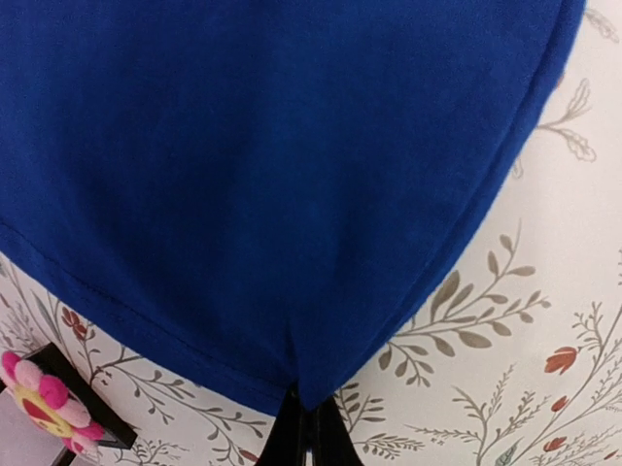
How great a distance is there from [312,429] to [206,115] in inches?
3.06

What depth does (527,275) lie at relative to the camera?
0.07 m

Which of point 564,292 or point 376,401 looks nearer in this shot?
point 564,292

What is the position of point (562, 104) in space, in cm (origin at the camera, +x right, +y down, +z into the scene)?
(5.3, -2.6, 5.2)

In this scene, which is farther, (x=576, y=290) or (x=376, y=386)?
(x=376, y=386)

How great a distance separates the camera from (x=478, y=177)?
0.06 meters

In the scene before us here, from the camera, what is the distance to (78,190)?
81 mm

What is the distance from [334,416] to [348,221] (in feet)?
0.15

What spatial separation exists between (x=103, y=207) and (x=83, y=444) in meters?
0.14

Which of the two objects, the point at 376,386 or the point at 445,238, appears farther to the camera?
the point at 376,386

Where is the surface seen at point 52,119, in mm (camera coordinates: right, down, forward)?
(-77, -32, 75)

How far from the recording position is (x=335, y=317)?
0.257 feet

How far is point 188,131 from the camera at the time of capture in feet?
0.23

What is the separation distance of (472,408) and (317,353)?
2.24 inches

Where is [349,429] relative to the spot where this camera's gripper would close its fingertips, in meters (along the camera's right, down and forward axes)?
(0.014, 0.017, 0.007)

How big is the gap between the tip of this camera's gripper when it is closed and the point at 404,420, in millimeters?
33

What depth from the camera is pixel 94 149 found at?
0.08m

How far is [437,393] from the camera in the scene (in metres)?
0.09

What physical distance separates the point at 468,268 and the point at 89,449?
197 millimetres

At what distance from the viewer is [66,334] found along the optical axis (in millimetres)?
115

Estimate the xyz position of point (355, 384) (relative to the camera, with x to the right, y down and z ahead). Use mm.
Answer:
(14, 47, 90)

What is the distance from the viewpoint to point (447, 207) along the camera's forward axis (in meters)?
0.06

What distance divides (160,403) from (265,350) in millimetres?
71

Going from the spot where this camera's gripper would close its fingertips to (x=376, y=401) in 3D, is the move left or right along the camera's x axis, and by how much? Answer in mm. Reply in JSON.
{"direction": "right", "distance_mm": 21}

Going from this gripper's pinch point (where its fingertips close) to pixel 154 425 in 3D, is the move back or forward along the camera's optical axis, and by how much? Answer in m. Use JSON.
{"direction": "forward", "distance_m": 0.036}
